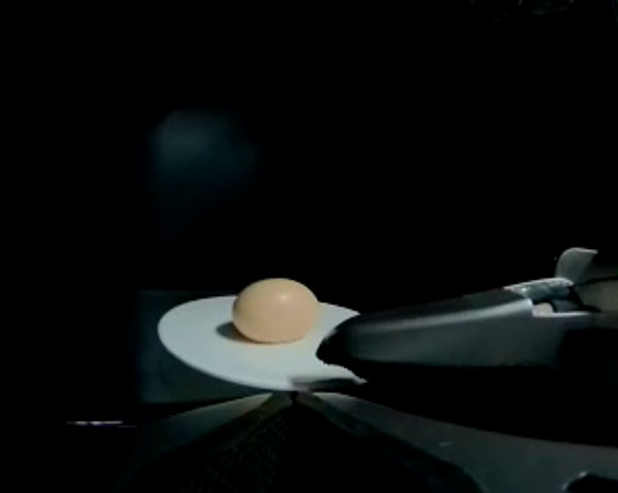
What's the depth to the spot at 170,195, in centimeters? 30.9 centimeters
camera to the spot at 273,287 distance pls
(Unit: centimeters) 18.6 centimeters
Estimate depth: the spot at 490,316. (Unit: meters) 0.091 meters
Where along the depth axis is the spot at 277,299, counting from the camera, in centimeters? 18.0 centimeters
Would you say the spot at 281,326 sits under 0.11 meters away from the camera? no
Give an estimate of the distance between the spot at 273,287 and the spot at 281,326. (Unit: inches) 0.9 inches
